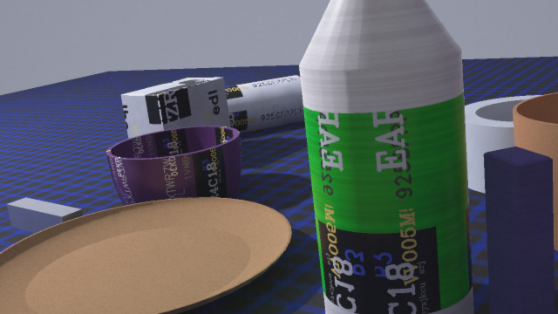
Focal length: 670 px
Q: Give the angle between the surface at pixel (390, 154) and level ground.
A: 90 degrees
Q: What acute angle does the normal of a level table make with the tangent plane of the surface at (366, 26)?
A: 32 degrees
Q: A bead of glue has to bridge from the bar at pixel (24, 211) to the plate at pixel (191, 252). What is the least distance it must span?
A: 0.6 centimeters
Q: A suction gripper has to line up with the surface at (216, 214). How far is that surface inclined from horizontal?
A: 23 degrees
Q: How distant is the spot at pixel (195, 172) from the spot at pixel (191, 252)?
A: 9.0 centimeters
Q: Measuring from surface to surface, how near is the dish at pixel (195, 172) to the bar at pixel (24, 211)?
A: 3.8 centimeters
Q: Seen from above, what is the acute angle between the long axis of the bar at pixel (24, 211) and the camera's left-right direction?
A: 39 degrees
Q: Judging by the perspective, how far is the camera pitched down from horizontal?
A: 14 degrees
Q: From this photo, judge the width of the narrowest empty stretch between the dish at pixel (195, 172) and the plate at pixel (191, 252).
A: 0.7 centimeters
